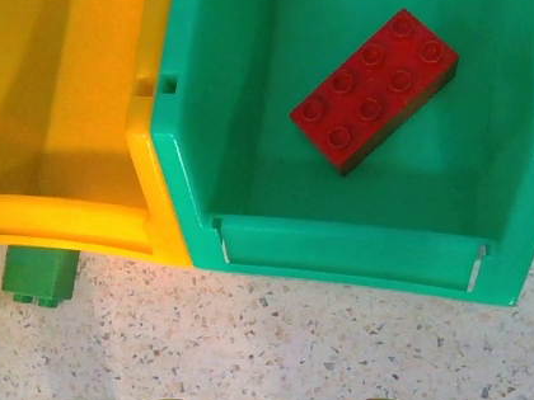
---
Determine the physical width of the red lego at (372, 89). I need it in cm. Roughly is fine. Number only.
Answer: 3
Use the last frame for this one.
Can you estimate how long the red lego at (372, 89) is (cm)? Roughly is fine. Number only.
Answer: 6
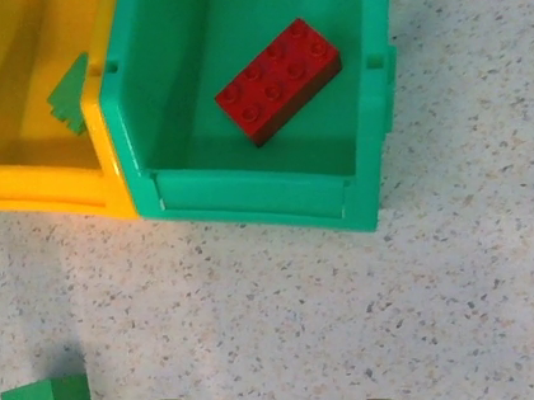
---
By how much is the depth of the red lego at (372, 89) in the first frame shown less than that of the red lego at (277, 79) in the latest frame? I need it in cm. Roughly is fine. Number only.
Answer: 6
